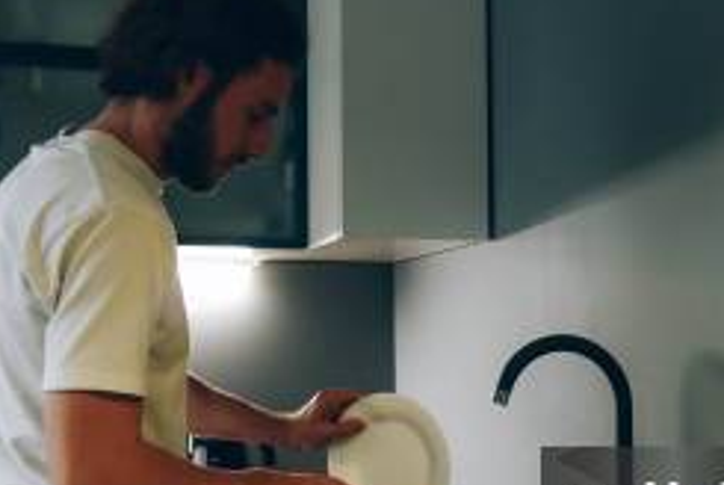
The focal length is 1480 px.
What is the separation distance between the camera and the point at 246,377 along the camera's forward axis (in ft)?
9.99

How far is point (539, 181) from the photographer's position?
258 cm

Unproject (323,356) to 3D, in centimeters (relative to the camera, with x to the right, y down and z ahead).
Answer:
(-8, 24, 311)

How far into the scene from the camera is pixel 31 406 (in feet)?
4.83

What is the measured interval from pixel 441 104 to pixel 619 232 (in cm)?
61

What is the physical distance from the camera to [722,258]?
1.99 metres

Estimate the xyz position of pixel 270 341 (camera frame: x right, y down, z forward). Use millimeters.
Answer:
(-190, 206, 3077)

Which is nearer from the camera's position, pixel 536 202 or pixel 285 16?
pixel 285 16

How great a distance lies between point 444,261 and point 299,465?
54 centimetres

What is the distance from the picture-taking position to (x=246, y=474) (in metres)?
1.50

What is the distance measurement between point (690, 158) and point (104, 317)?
1005 millimetres

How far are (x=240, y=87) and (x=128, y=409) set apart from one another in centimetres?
41

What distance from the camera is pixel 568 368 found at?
7.84ft

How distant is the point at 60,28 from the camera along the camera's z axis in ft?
8.99

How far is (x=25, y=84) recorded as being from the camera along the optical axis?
271 cm

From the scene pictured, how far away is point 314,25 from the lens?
2862 millimetres

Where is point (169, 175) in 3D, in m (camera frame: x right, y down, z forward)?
(-0.21, -0.07, 1.63)

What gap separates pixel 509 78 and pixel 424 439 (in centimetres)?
77

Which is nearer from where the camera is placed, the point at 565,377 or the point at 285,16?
the point at 285,16

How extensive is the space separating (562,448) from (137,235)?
1144mm
